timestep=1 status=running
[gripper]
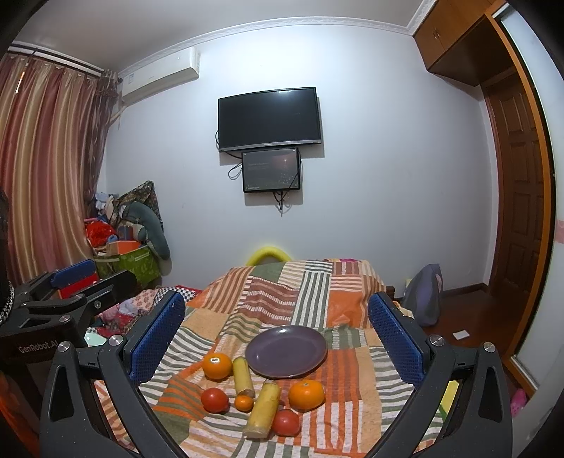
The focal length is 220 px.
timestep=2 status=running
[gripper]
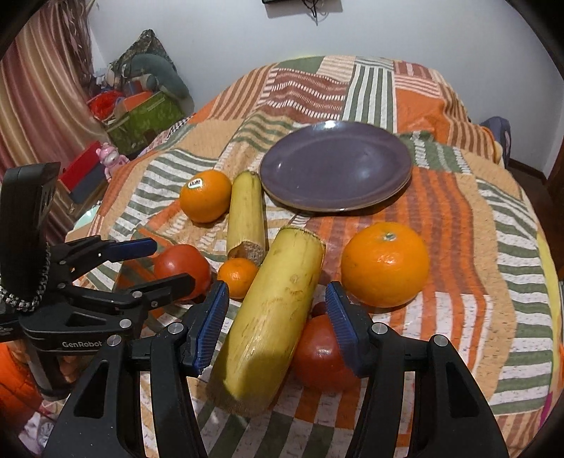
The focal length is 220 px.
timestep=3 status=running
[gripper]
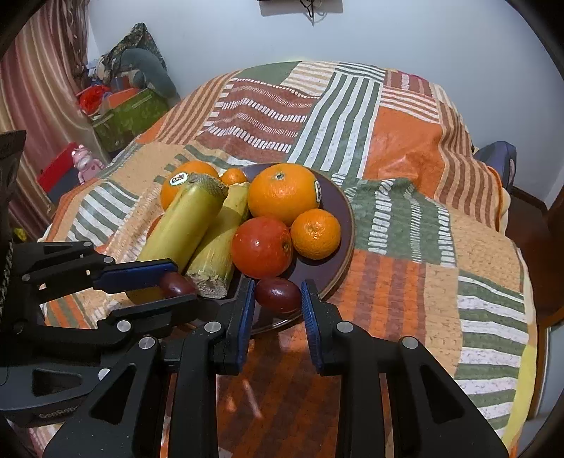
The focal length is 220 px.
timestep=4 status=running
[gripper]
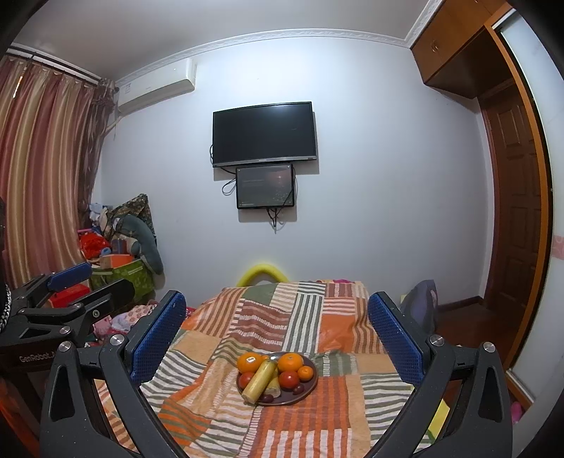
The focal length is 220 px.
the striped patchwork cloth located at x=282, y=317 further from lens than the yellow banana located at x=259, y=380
Yes
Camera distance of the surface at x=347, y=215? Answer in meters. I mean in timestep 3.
0.17 m
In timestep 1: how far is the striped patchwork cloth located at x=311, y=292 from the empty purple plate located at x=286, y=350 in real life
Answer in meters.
0.28 m
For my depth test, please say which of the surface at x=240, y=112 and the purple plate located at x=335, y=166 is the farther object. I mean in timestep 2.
The surface at x=240, y=112
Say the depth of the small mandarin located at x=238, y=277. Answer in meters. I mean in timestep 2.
0.16 m
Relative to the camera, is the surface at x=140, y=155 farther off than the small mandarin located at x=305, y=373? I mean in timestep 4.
Yes
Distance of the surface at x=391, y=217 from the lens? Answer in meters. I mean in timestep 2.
0.18 m
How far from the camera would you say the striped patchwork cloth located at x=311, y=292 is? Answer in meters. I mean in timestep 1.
0.72 m
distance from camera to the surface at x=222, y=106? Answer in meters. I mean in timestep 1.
1.38 m
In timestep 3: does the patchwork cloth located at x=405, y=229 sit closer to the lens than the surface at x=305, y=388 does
No
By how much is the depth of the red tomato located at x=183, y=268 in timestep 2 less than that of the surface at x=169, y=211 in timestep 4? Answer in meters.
1.44 m
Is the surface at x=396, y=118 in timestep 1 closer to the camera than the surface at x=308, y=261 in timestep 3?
No
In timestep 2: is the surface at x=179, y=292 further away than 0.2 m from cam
No
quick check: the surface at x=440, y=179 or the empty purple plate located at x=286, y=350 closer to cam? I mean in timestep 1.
The empty purple plate located at x=286, y=350
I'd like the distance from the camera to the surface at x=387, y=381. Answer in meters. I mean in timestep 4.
0.37 m
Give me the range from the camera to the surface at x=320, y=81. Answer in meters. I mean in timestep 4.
1.35 m
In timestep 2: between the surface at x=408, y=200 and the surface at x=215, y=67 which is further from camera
The surface at x=215, y=67
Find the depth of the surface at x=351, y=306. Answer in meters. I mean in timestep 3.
0.14 m
